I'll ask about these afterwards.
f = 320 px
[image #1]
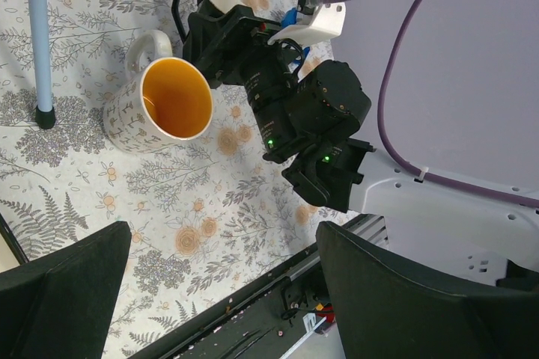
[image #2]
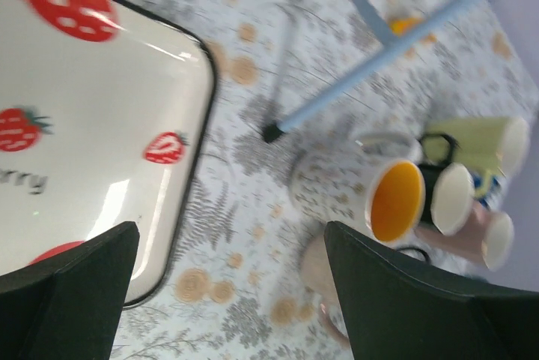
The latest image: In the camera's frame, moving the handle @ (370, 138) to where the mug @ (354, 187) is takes 5.2cm to the left, 6.0cm down and 9.0cm back.
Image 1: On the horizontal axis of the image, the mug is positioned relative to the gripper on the left.
